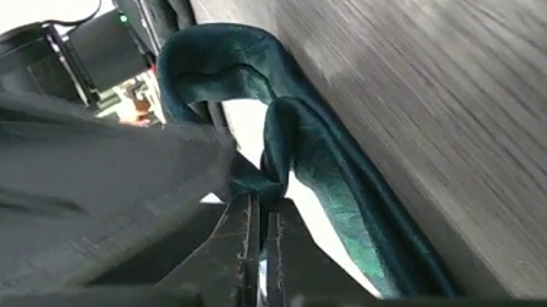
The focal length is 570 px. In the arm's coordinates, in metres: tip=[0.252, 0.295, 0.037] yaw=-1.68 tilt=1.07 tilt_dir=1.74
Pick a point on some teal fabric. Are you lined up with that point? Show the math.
Teal fabric: pixel (321, 154)
Going straight down, the gripper lands at: (331, 172)
Gap right in the image ≈ -0.006 m
Gap up in the image ≈ -0.001 m
Image right, in the arm's axes = (cos(yaw), sin(yaw)) = (cos(-1.68), sin(-1.68)) = (-0.109, -0.994)
Image up, in the arm's axes = (-sin(yaw), cos(yaw)) = (0.994, -0.109)
Move = gap right · image right + gap up · image up = -0.006 · (-0.109, -0.994) + (-0.001) · (0.994, -0.109) = (0.000, 0.006) m
Goal = tip + move = (0.252, 0.295) + (0.000, 0.006) = (0.252, 0.301) m
Length of the move = √(0.000² + 0.006²) = 0.006 m
Lined up (within 0.02 m)? 0.006 < 0.02, so yes
